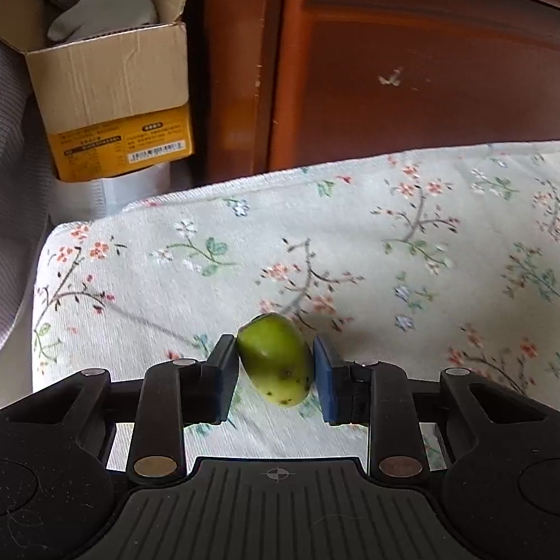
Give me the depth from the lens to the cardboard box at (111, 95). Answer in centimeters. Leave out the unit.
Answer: 28.9
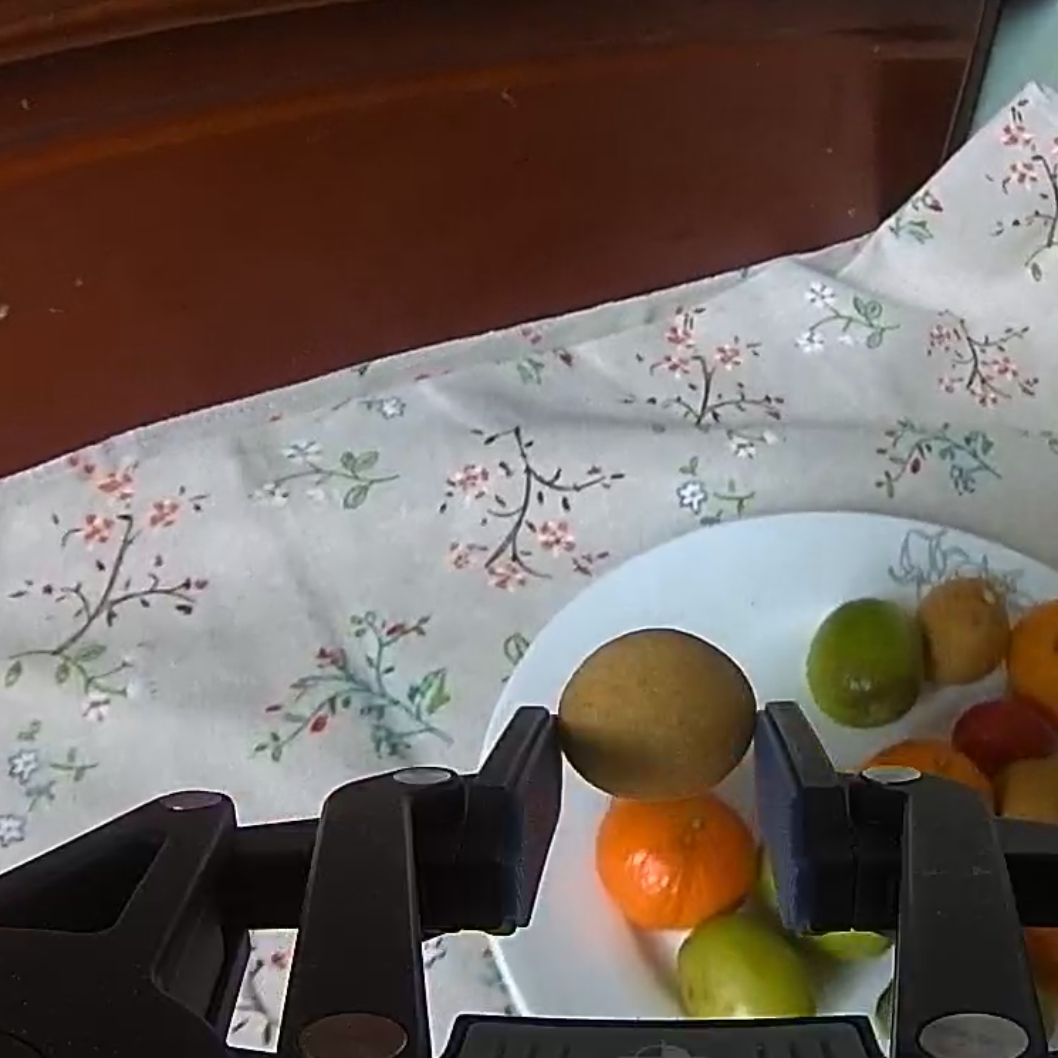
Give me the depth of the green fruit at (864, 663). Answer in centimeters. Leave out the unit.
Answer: 24.8
